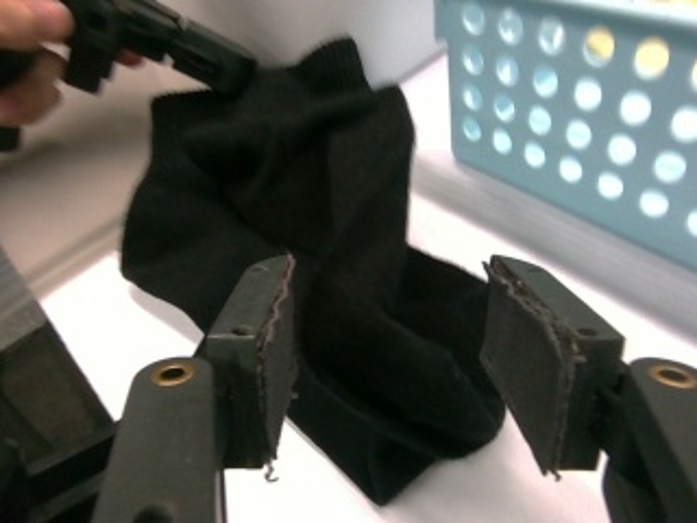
**Question:** Say the depth of pixel (208, 317). I need it in cm. Roughly is fine.
**Answer:** 17

**Question:** is pixel (580, 171) closer than 39 centimeters to the camera
(yes/no)
**Answer:** Yes

**Question:** Estimate the distance that separates pixel (77, 349) and pixel (208, 317). I need it in cm. Roughly is fine.
**Answer:** 6

